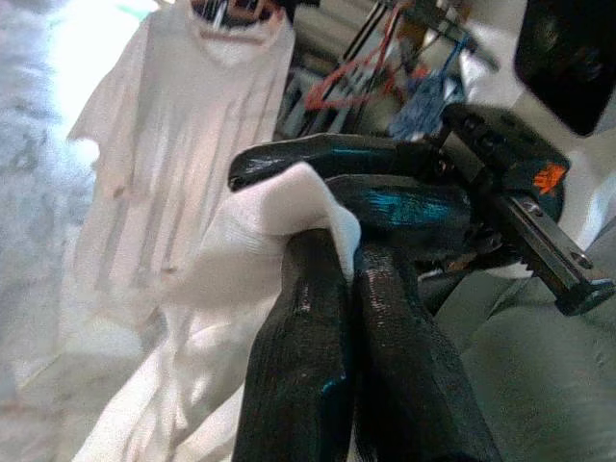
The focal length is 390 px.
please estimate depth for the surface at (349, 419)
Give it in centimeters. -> 6.0
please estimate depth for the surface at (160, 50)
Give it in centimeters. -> 61.9
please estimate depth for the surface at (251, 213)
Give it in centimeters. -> 9.2
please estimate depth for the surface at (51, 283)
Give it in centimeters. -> 91.4
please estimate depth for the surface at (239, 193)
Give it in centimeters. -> 9.8
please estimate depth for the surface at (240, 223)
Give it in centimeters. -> 9.6
